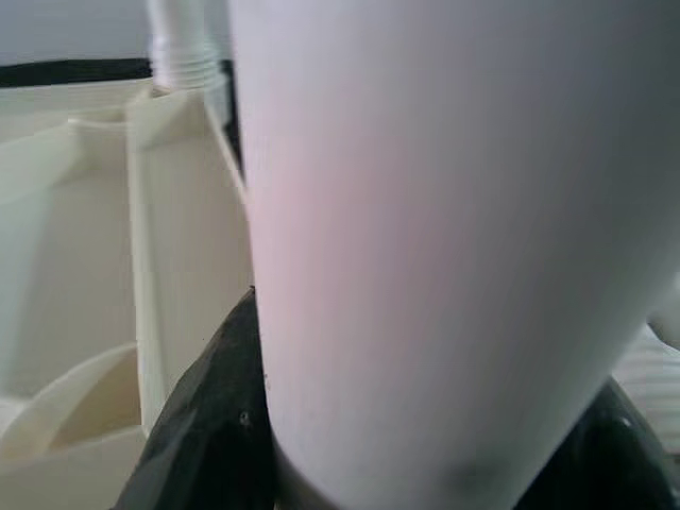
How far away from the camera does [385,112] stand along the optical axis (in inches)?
1.71

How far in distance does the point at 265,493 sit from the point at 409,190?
0.161 feet

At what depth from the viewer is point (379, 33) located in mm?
40

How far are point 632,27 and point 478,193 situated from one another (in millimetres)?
19

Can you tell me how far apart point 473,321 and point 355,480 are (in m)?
0.027

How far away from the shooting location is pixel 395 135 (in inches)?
1.73

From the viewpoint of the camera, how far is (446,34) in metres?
0.039

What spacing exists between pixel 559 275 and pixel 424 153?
0.022m

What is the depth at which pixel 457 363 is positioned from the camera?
55 millimetres

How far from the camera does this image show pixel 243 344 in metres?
0.066

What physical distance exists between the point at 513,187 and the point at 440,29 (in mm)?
17

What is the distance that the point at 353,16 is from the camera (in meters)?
0.040

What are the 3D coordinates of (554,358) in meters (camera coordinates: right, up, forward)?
(0.028, -0.014, 0.056)

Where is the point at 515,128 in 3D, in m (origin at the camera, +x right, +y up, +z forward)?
(0.017, 0.012, 0.042)

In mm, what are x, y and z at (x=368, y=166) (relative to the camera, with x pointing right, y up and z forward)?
(3, 9, 46)

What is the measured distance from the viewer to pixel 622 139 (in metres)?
0.042

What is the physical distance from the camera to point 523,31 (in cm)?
3.8
